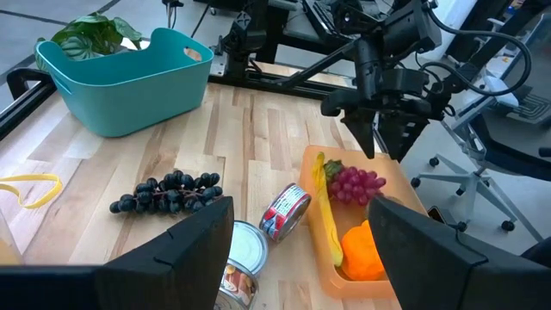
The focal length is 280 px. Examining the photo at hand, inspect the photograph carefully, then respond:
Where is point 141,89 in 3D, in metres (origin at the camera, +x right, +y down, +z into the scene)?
(-0.230, -0.115, 0.469)

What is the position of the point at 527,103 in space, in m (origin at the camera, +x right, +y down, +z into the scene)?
(1.584, -0.343, 1.749)

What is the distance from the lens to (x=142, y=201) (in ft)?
1.276

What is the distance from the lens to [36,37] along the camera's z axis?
242.6cm

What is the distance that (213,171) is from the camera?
0.503 metres

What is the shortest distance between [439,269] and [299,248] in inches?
14.76

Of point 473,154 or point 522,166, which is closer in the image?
point 522,166

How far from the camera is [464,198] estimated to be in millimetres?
2062

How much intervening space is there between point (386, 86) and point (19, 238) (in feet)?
1.759

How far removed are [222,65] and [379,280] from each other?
25.10 inches

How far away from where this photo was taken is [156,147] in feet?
1.690

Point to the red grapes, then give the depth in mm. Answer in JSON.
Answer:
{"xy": [354, 183], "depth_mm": 483}

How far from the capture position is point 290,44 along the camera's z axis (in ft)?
3.313

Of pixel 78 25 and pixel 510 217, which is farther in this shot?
pixel 510 217

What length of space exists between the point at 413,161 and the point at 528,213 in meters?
0.881

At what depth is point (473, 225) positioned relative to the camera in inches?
72.66

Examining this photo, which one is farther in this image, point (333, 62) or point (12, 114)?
point (333, 62)

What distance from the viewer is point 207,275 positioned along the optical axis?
0.078 meters
